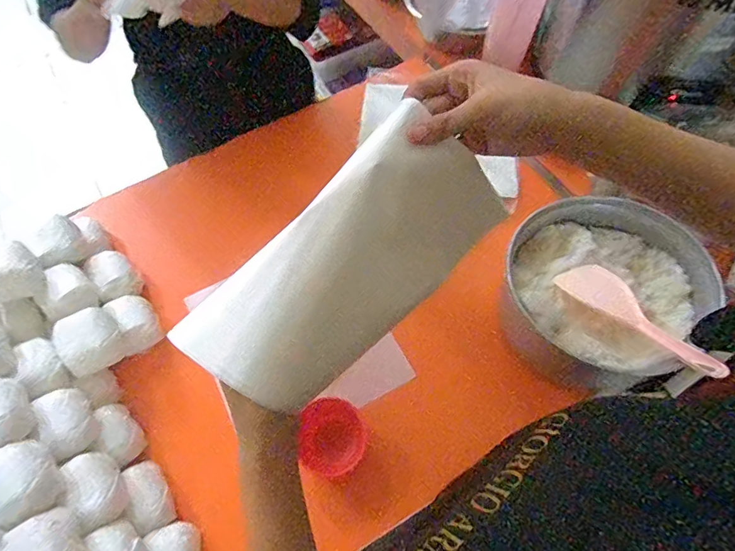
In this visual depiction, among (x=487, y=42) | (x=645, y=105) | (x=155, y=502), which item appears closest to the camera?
(x=155, y=502)

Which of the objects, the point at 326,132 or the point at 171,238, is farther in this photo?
the point at 326,132

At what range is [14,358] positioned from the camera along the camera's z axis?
0.558 meters

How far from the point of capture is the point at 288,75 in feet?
2.821

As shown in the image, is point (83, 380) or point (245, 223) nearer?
point (83, 380)

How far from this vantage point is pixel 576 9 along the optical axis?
756 millimetres

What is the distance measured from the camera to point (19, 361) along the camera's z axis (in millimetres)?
559

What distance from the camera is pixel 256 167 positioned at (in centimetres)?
87.6

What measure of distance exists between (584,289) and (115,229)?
2.360ft

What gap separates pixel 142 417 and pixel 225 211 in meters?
0.405

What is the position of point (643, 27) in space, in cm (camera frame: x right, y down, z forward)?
(41.8, -37.8, 70.6)

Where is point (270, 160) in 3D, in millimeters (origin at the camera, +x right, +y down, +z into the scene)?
(-192, -229, 888)

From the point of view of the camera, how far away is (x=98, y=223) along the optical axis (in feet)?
2.394

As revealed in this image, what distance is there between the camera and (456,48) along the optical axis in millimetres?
915

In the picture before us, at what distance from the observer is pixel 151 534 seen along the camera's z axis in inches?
20.01

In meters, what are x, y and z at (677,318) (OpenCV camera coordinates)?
(0.386, 0.053, 0.581)

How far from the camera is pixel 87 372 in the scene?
58.8 centimetres

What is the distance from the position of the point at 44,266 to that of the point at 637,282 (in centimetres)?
82.1

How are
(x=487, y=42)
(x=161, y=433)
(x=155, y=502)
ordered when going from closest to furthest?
(x=155, y=502) → (x=161, y=433) → (x=487, y=42)

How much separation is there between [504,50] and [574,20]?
12.8cm

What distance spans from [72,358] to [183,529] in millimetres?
261

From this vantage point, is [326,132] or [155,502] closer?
[155,502]

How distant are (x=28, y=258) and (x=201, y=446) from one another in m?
0.350
